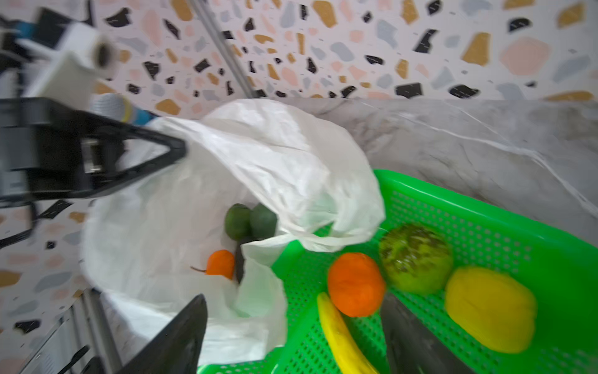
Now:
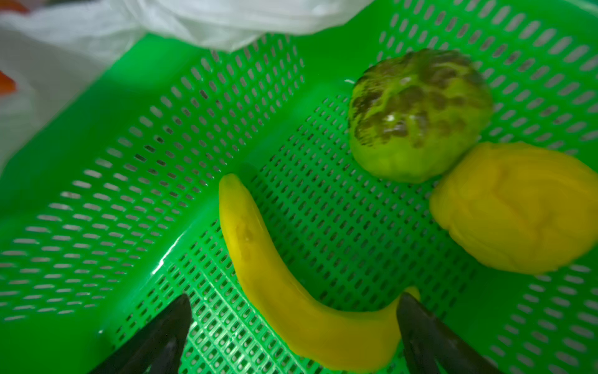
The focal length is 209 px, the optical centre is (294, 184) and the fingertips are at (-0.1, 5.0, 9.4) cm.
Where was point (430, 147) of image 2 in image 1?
[421, 277]
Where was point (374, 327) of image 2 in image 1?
out of view
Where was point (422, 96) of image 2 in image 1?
[409, 253]
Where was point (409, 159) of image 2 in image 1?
[414, 283]
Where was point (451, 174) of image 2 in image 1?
[444, 288]
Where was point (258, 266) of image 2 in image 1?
[345, 350]
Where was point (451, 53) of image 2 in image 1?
[419, 229]
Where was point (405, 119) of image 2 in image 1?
[404, 264]
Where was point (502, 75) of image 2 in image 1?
[455, 232]
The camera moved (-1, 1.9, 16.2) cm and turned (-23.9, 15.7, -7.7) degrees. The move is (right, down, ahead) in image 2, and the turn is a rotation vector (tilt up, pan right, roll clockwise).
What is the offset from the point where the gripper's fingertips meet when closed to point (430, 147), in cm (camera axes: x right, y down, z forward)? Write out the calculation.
Same point in image 1: (421, 277)
Lens distortion: small
With the camera's turn undone = (421, 277) rotated by (23.9, -15.7, 7.7) degrees = (339, 189)
Shift in x = 339 - 430 = -91 px
Pixels from centre = 339 - 294 = 45 px
Depth = (focal length * move right - pixels from centre * move ahead) / shift = (209 * (-1) - 45 * 16.2) / (-91) = (-209 - 729) / (-91) = -938 / (-91) = 10.3 cm
Right of the camera = (x - centre x) * depth / focal length = (430 - 294) * 10.3 / 209 = 6.7 cm
Down from the camera = (y - centre y) * depth / focal length = (147 - 184) * 10.3 / 209 = -1.8 cm
Offset = (right, down, depth) - fingertips = (6.7, -1.8, 10.3) - (-0.1, 5.0, 9.4) = (6.8, -6.8, 0.9) cm
Is that point where the fingertips would close? no
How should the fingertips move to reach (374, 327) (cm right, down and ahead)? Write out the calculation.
Same point in image 1: out of view, so can't triangulate
Estimated depth ~ 12.7 cm
Right of the camera ~ 4.9 cm
Down from the camera ~ 8.1 cm
Offset = (right, down, depth) - fingertips = (4.9, 8.1, 12.7) - (-0.1, 5.0, 9.4) = (5.0, 3.1, 3.3) cm
Is that point where the fingertips would close? no
